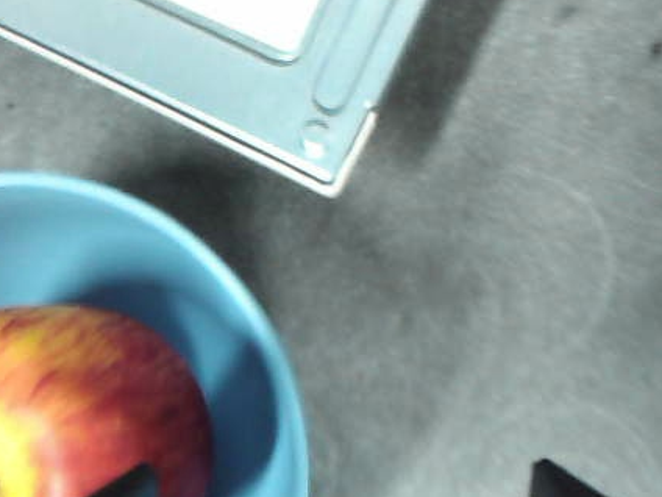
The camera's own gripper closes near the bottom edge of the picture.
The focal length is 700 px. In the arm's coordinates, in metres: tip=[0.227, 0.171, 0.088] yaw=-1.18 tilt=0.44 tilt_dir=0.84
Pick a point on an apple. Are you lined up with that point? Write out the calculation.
Apple: pixel (11, 410)
Going straight down, the gripper lands at: (393, 432)
Offset right in the picture ~ -0.065 m
Offset up in the picture ~ 0.011 m
Picture right, in the arm's axes = (cos(yaw), sin(yaw)) = (cos(-1.18), sin(-1.18)) = (0.381, -0.925)
Picture up, in the arm's axes = (-sin(yaw), cos(yaw)) = (0.925, 0.381)
Move = offset right * picture right + offset up * picture up = -0.065 * (0.381, -0.925) + 0.011 * (0.925, 0.381) = (-0.015, 0.064) m
New position = tip + move = (0.227, 0.171) + (-0.015, 0.064) = (0.212, 0.235) m
Distance to move = sqrt((-0.015)**2 + 0.064**2) = 0.066 m
Lined up (within 0.02 m)? 0.066 >= 0.02, so no
